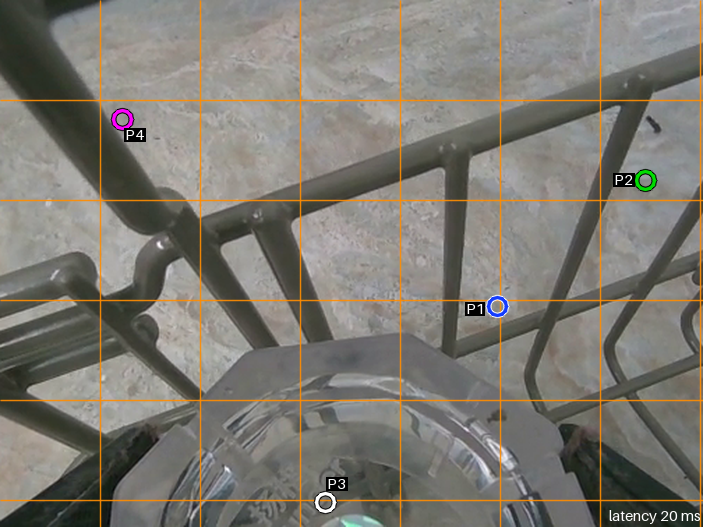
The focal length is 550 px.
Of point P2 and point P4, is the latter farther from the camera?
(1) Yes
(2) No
(1)
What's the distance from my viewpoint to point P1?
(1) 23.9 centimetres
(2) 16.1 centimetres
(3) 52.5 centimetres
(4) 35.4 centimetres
(1)
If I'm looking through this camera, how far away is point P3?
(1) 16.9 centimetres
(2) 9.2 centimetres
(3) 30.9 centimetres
(2)
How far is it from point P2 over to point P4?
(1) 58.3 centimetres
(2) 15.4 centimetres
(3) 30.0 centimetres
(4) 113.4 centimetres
(3)
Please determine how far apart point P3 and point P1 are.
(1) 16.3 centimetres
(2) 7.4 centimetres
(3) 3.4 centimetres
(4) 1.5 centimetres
(1)
